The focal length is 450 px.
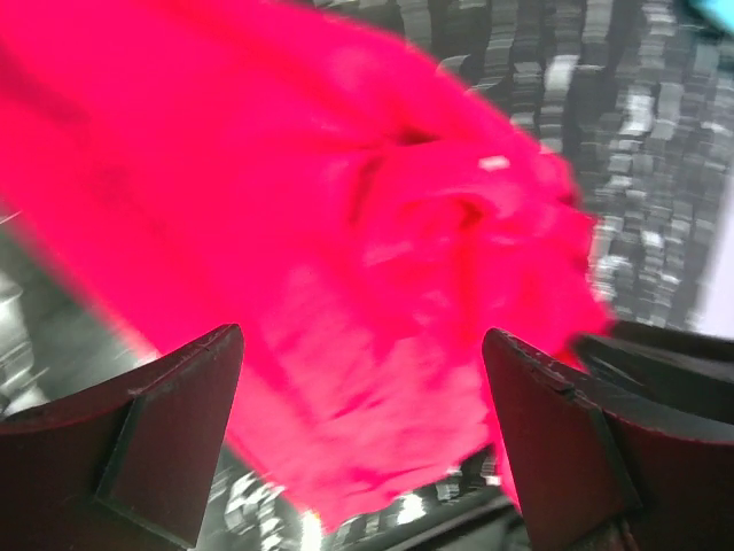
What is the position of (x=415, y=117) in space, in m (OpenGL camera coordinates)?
(0.026, 0.088, -0.243)

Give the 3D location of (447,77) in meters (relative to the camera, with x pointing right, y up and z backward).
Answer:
(0.044, 0.113, -0.250)

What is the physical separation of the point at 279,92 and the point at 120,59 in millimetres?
65

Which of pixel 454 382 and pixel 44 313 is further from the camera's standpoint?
pixel 454 382

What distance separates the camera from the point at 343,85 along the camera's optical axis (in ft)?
0.711

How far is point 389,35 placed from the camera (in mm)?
247

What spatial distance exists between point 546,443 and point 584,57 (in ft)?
1.126

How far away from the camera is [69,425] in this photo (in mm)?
65

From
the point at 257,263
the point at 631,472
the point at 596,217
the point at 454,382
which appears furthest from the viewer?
the point at 596,217

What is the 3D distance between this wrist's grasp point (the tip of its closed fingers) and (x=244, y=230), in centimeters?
10.2

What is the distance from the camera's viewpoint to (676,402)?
22.2 cm

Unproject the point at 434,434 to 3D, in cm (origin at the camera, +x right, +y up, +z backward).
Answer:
(4.8, -11.4, -33.0)

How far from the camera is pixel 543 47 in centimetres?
31.5

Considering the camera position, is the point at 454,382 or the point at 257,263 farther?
the point at 454,382

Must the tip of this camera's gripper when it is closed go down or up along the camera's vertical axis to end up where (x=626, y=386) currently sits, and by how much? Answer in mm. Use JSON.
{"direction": "down", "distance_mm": 38}

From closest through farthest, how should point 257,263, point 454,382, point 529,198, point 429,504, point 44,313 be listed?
point 44,313 < point 257,263 < point 529,198 < point 454,382 < point 429,504

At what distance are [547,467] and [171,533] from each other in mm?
85

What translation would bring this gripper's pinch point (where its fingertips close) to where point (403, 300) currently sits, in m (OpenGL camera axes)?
(0.023, 0.007, -0.125)

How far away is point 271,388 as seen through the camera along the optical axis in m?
0.246

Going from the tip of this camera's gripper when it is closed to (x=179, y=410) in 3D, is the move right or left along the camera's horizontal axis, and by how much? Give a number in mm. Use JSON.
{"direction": "left", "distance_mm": 41}

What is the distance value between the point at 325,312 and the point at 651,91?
1.225ft

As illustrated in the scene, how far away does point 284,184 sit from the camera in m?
0.222

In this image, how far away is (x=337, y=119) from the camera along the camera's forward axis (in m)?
0.222

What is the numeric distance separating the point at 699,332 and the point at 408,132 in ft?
1.898

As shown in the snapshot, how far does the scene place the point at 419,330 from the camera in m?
0.292

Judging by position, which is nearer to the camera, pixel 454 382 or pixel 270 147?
pixel 270 147

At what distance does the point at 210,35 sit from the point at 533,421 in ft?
0.636
